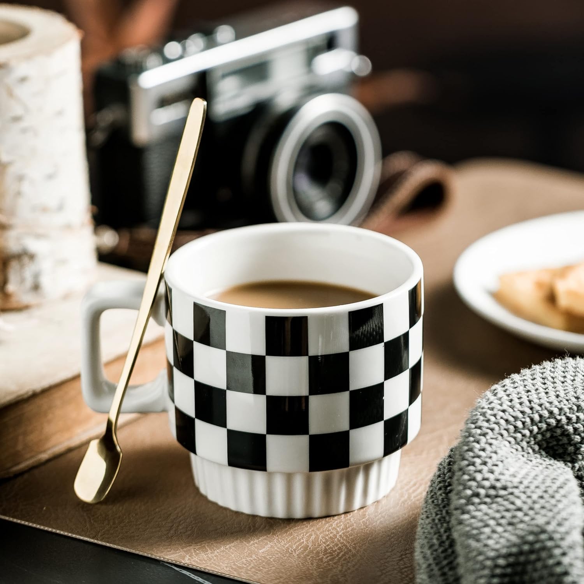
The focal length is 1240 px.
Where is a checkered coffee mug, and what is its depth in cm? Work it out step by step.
Pixel: (282, 368)
Edge pixels: (86, 319), (420, 400)
Size in pixels = √((420 − 86)² + (400 − 319)²) = 344 px
Actual size ≈ 10.0 cm
Distance from the camera = focal length × actual size / size in pixels = 1240 × 10.0 / 344 = 36.0 cm
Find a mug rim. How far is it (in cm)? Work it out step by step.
Pixel: (294, 229)
Edge pixels: (166, 267), (421, 266)
Size in pixels = √((421 − 166)² + (267 − 266)²) = 255 px
Actual size ≈ 7.8 cm
Distance from the camera = focal length × actual size / size in pixels = 1240 × 7.8 / 255 = 37.9 cm
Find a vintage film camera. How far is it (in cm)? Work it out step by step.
Pixel: (247, 123)
Edge pixels: (95, 149), (359, 104)
Size in pixels = √((359 − 95)² + (149 − 104)²) = 268 px
Actual size ≈ 13.3 cm
Distance from the camera = focal length × actual size / size in pixels = 1240 × 13.3 / 268 = 61.5 cm
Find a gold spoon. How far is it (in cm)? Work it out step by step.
Pixel: (108, 445)
Edge pixels: (88, 500), (202, 100)
Size in pixels = √((202 − 88)² + (500 − 100)²) = 416 px
Actual size ≈ 12.5 cm
Distance from the camera = focal length × actual size / size in pixels = 1240 × 12.5 / 416 = 37.3 cm
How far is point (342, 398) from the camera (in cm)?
35.2
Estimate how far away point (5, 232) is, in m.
0.451
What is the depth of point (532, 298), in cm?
46.9
